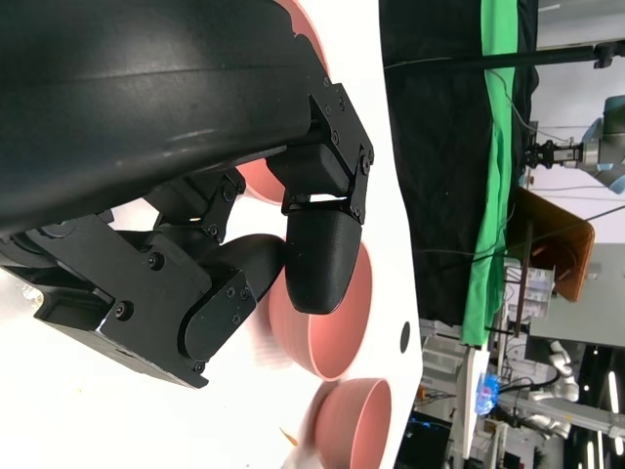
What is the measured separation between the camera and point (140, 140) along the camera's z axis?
55 millimetres

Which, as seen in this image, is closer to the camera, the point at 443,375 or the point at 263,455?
the point at 263,455

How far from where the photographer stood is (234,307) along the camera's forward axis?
0.105 metres

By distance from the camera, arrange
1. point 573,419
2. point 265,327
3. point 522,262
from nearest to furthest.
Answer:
point 265,327
point 522,262
point 573,419

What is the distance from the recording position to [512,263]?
47.44 inches

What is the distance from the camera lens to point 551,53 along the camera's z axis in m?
0.660

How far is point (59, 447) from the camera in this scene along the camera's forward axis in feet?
0.591

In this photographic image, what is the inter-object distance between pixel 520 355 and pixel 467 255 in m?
3.213

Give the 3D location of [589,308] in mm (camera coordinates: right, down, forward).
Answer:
(1018, 276, 1437)

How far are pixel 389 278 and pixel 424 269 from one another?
19.41 inches

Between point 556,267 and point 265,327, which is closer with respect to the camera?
point 265,327

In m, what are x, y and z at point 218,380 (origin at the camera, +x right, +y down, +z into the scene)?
(-0.072, 0.105, 0.278)

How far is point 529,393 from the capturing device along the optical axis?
295.3 cm

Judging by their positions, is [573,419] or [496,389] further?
[573,419]

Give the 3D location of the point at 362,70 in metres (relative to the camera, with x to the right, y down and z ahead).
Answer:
(0.054, -0.199, 0.468)

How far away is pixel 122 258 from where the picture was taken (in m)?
0.074

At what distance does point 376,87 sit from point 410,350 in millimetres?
520

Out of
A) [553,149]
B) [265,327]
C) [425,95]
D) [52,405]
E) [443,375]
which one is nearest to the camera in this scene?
[52,405]

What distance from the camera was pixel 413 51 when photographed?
0.752m

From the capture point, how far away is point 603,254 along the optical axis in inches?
63.30

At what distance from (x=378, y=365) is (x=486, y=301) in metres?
0.618

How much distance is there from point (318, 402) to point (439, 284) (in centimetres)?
74.4

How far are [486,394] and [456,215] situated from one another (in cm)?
93.6
